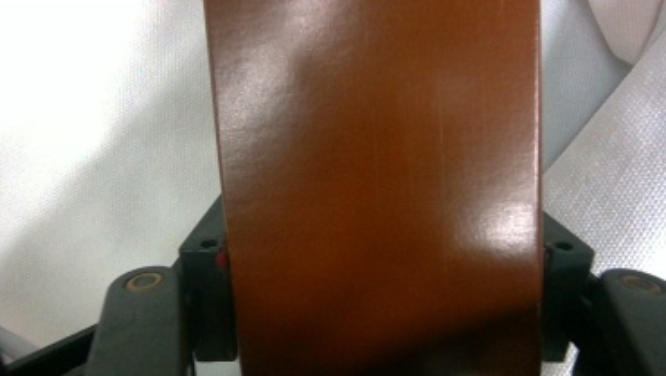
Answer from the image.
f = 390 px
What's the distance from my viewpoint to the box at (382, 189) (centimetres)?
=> 6.7 centimetres.
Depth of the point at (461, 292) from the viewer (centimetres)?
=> 6.9 centimetres.
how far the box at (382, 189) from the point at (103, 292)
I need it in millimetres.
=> 108 millimetres.
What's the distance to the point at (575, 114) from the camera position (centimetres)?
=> 11.8 centimetres.
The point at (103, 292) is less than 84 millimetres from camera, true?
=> Nope.
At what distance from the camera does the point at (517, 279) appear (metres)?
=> 0.068 metres.
